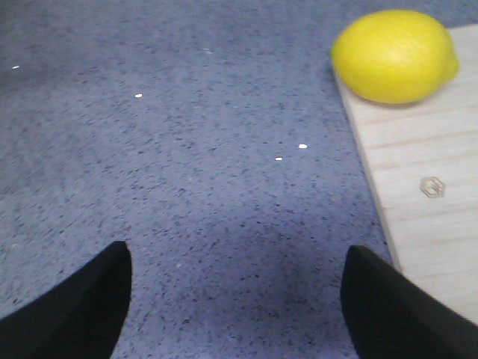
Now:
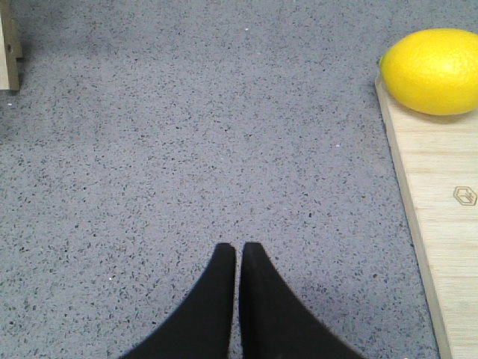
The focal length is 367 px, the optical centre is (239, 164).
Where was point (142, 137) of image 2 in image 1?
[106, 168]
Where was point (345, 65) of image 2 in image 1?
[301, 51]
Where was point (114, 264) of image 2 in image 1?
hidden
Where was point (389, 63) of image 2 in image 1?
[341, 59]
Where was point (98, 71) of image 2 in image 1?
[48, 102]
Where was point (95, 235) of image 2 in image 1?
hidden
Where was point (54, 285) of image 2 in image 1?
hidden
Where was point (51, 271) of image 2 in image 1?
hidden
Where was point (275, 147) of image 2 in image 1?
[241, 158]
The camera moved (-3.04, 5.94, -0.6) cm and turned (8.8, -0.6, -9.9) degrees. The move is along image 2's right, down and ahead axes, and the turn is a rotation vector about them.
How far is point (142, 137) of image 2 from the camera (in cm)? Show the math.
In image 1: (106, 168)
Lens distortion: small
Without the rotation = (106, 168) rotated by (-8.8, 0.6, 9.9) degrees = (106, 202)
Shift in y = 202 - 137 = 65 px
Pixels from centre = 202 - 164 = 38 px
Depth = (focal length * move down - pixels from centre * move ahead) / shift = (367 * 5.94 - 38 * (-0.6)) / 65 = (2179.98 - (-22.8)) / 65 = 2202.78 / 65 = 33.9 cm
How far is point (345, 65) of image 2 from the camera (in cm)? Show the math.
In image 1: (301, 51)
Lens distortion: small
Without the rotation = (301, 51) rotated by (-8.8, 0.6, 9.9) degrees = (316, 122)
Shift in y = 122 - 65 = 57 px
Pixels from centre = 122 - 164 = -42 px
Depth = (focal length * move down - pixels from centre * move ahead) / shift = (367 * 5.94 - (-42) * (-0.6)) / 57 = (2179.98 - 25.2) / 57 = 2154.78 / 57 = 37.8 cm
